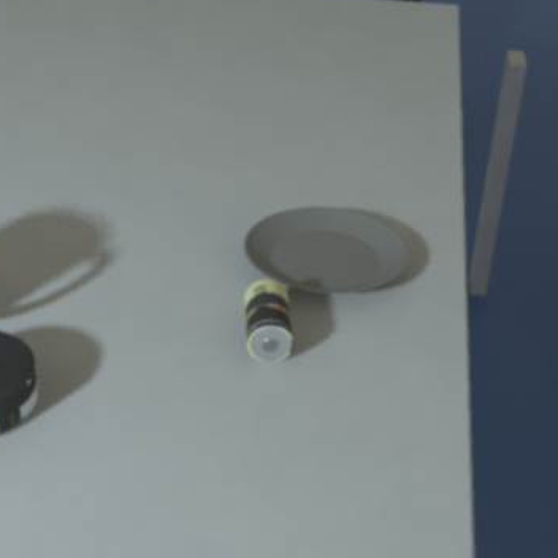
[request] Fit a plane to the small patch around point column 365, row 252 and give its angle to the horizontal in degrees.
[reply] 1
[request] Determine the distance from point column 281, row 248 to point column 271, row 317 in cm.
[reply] 14.9
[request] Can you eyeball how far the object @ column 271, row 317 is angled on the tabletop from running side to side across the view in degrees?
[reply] 87
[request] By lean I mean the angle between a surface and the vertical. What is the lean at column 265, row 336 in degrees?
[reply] 5
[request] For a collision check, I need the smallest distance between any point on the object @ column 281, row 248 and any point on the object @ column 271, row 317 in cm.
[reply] 1.8
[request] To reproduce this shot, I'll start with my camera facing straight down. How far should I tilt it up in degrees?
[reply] 57
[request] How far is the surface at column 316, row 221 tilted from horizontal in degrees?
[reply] 26
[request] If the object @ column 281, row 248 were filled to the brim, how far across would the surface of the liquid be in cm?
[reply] 13.4
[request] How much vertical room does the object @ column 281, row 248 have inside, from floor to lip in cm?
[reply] 1.1
